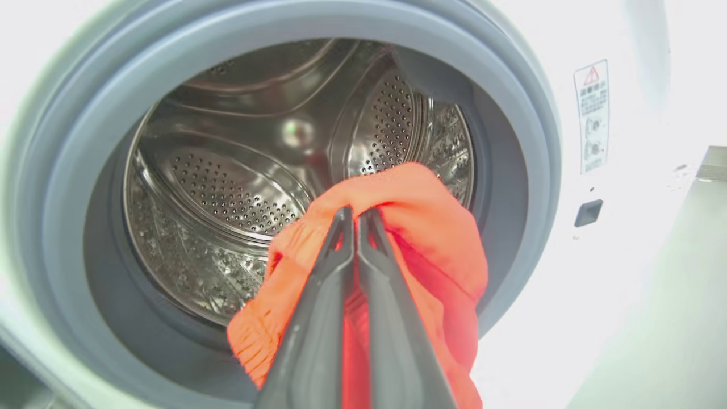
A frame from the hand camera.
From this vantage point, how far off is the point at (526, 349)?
approx. 28.6 cm
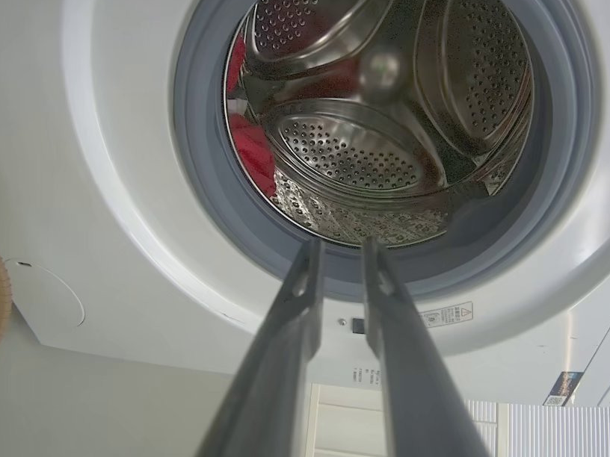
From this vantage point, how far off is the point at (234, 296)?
approx. 43.4 cm
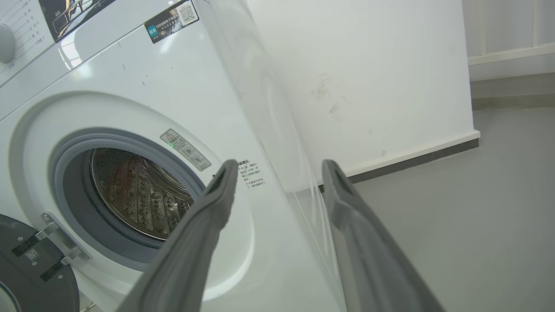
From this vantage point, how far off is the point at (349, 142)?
approx. 92.9 cm
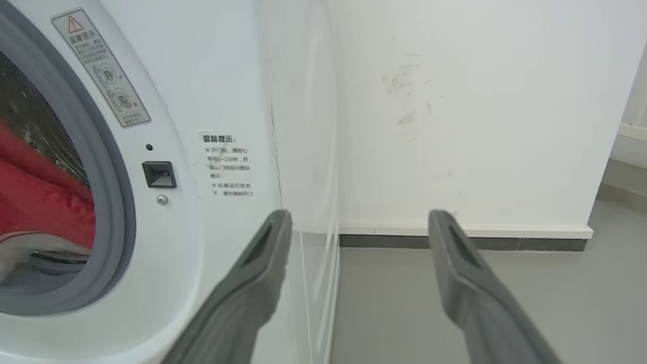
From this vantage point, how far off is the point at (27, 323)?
approx. 39.5 cm
